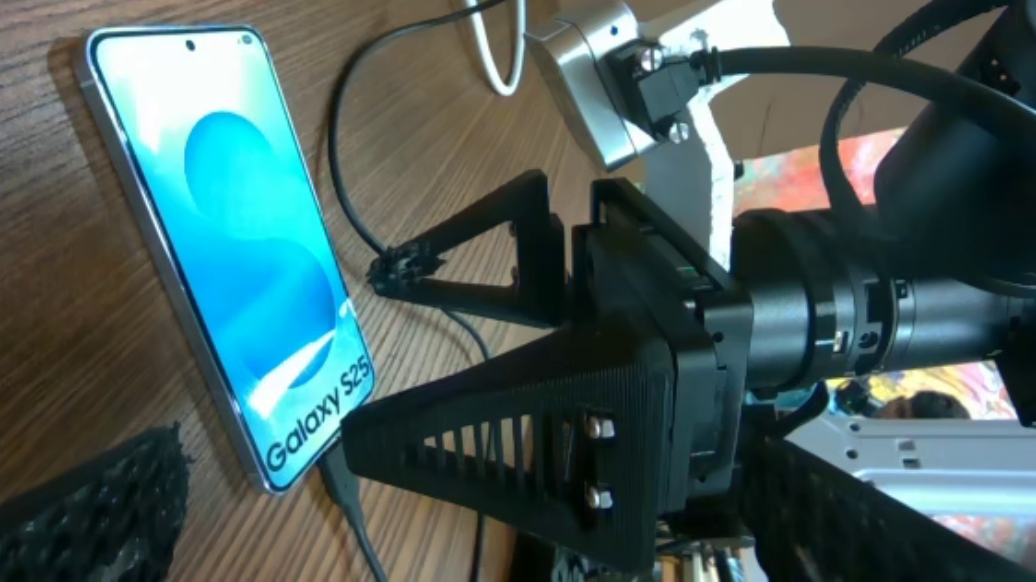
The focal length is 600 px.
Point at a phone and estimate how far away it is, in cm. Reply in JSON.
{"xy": [183, 93], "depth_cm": 17.3}
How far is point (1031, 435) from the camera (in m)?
0.34
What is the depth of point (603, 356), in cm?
12.7
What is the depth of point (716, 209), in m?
0.15
